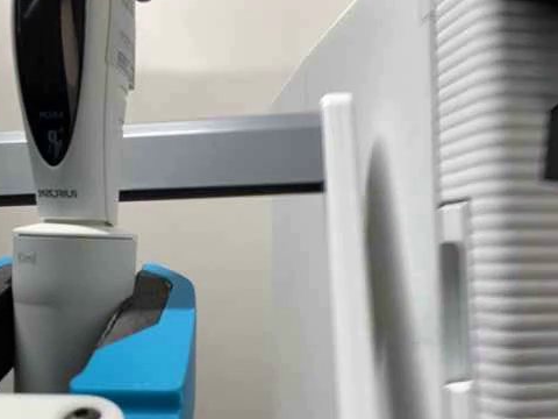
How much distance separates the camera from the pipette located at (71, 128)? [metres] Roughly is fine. 0.11 m.
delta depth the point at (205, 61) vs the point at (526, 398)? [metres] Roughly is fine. 0.82 m.
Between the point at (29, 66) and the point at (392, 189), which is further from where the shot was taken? The point at (392, 189).
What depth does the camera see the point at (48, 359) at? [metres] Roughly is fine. 0.11 m.
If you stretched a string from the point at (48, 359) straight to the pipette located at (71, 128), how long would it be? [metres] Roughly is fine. 0.05 m.
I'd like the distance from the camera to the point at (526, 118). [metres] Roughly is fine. 0.24 m.
